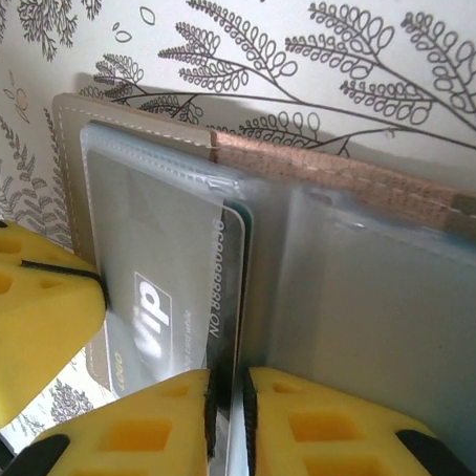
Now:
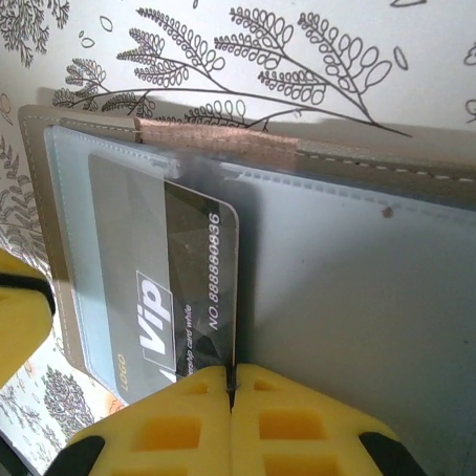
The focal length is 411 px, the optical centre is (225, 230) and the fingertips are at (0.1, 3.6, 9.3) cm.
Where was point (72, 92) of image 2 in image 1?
[101, 92]
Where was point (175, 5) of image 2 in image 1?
out of view
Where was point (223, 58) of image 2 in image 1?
[296, 62]
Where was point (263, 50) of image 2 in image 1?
[350, 56]
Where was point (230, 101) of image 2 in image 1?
[300, 113]
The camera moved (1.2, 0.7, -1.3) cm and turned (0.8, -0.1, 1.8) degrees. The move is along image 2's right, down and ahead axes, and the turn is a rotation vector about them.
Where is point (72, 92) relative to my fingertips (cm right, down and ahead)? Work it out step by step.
Same point in image 1: (101, 92)
Lens distortion: small
Without the rotation = (101, 92) rotated by (-0.8, 0.1, -1.8) degrees = (98, 102)
Parallax in x = 98 - 72 = 26 px
Pixels from centre = 98 - 225 = -127 px
Depth = (focal length × move right - pixels from centre × move ahead) / parallax = (411 × 1.2 - (-127) × (-1.3)) / 26 = (493.2 - 165.1) / 26 = 328.1 / 26 = 12.6 cm
Right of the camera = (x - centre x) × depth / focal length = (72 - 225) × 12.6 / 411 = -4.7 cm
Down from the camera = (y - centre y) × depth / focal length = (92 - 230) × 12.6 / 411 = -4.2 cm
Offset = (right, down, depth) - fingertips = (-4.7, -4.2, 12.6) - (0.1, 3.6, 9.3) = (-4.8, -7.8, 3.3) cm
Between the fingers? no
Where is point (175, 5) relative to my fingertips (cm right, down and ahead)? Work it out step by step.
Same point in image 1: out of view, so can't triangulate
Depth ≈ 9.0 cm
Right of the camera = (x - centre x) × depth / focal length = (175 - 225) × 9.0 / 411 = -1.1 cm
Down from the camera = (y - centre y) × depth / focal length = (5 - 230) × 9.0 / 411 = -4.9 cm
Offset = (right, down, depth) - fingertips = (-1.1, -4.9, 9.0) - (0.1, 3.6, 9.3) = (-1.2, -8.5, -0.3) cm
Between the fingers? no
